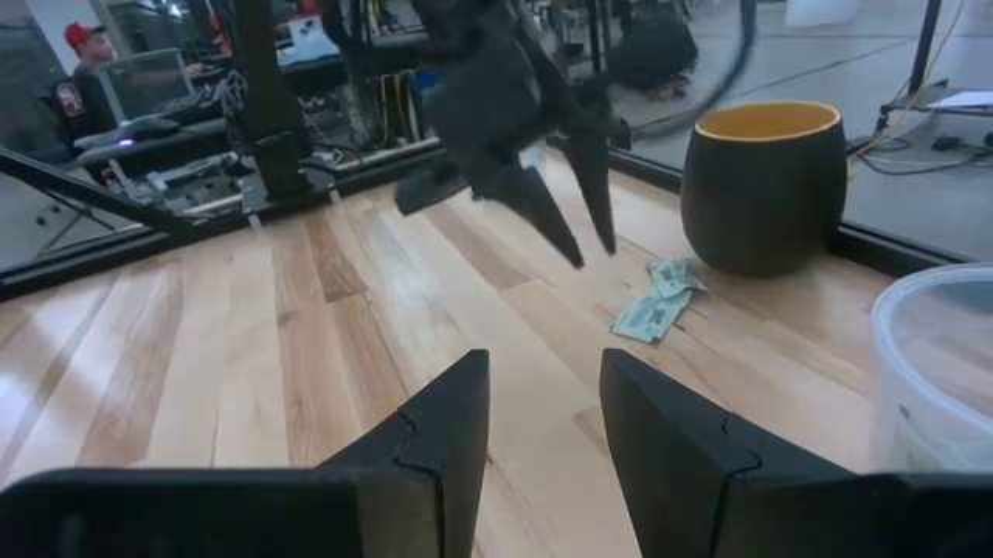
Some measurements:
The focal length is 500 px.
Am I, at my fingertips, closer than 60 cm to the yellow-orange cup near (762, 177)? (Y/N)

Y

